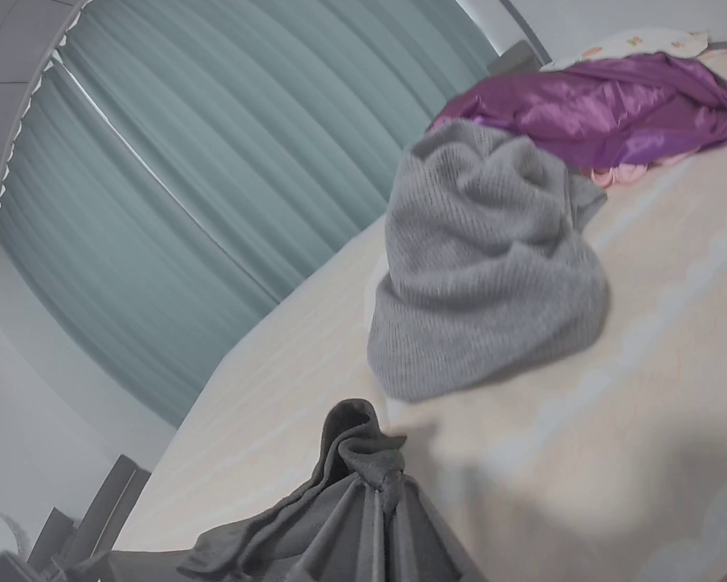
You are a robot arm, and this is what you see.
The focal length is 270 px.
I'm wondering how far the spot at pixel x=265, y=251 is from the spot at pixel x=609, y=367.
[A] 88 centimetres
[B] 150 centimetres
B
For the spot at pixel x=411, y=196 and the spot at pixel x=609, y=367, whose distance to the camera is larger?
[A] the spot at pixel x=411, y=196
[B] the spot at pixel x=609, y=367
A
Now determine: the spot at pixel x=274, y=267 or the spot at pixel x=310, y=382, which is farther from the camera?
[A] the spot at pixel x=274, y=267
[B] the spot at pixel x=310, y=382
A
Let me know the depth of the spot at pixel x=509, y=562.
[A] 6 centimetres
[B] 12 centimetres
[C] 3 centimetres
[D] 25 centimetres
A
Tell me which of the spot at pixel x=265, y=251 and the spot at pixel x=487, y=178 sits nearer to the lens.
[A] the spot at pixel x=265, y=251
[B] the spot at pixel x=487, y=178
B
